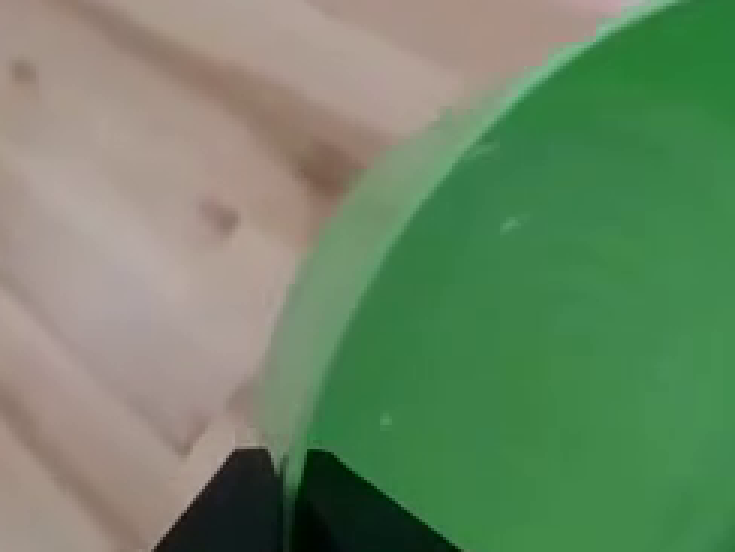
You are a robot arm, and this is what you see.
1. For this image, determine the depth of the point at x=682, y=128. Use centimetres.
15.3 centimetres
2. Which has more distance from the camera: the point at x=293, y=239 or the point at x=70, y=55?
the point at x=70, y=55
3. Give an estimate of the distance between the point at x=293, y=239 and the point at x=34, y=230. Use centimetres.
12.9 centimetres
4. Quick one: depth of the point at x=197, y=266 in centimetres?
39.3 centimetres
